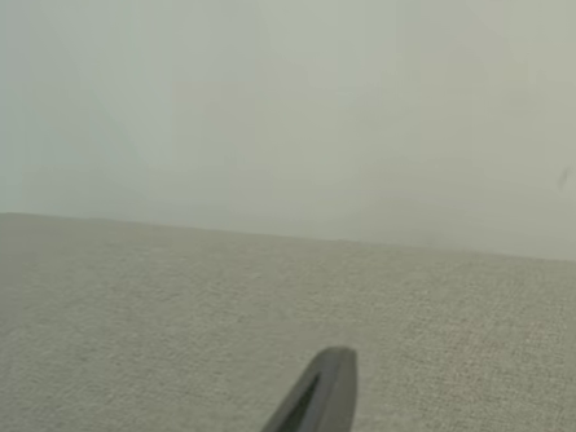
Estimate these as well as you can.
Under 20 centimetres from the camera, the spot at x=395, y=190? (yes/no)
no
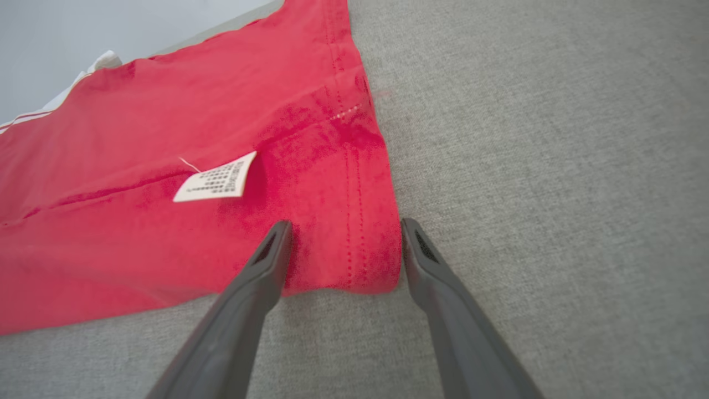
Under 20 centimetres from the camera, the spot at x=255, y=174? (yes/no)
yes
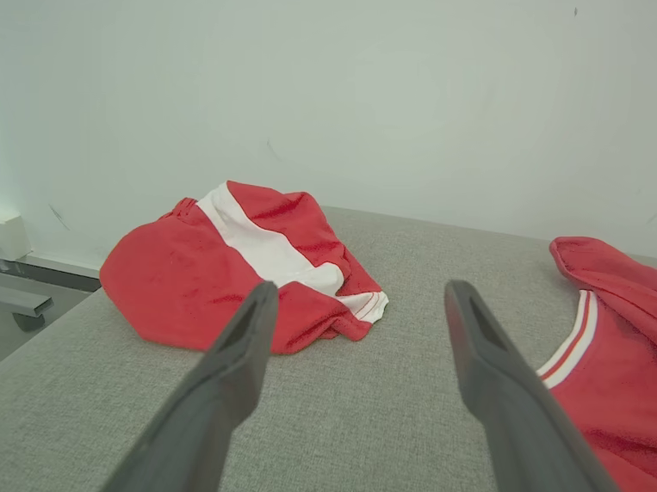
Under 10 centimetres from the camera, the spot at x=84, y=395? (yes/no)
no
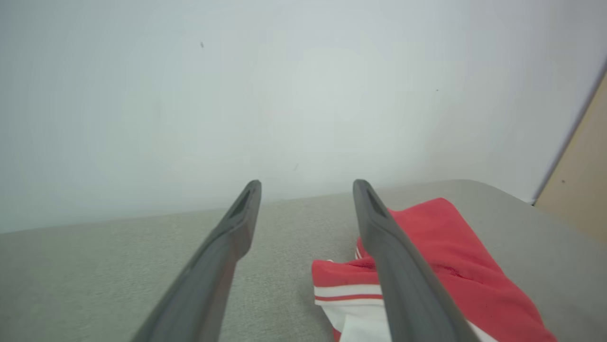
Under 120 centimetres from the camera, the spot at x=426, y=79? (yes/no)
yes
